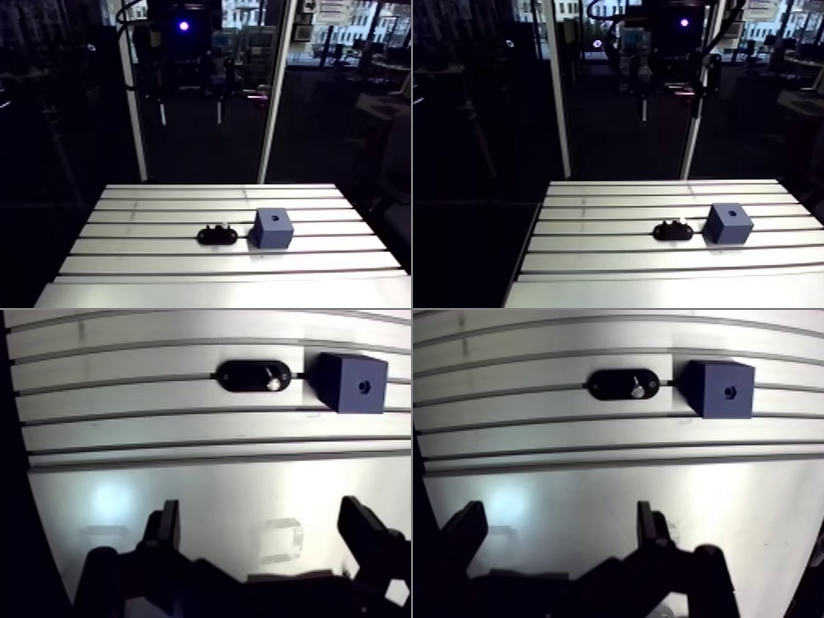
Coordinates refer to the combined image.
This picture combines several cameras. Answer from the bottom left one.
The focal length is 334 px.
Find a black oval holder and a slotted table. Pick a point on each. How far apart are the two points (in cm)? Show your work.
Black oval holder: pixel (254, 377), depth ≈ 44.0 cm
Slotted table: pixel (184, 432), depth ≈ 48.8 cm
Difference in the image plane ≈ 12.0 cm
Depth difference = 48.8 − 44.0 = 4.8 cm
Straight-line distance = √(difference in the image plane² + depth difference²) = √(12.0² + 4.8²) = 12.9 cm
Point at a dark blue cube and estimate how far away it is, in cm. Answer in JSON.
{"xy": [351, 382], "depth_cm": 39.3}
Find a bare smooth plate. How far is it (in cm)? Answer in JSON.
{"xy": [210, 500], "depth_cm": 52.7}
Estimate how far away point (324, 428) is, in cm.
49.4
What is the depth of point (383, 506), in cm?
55.4
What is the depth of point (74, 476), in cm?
49.4
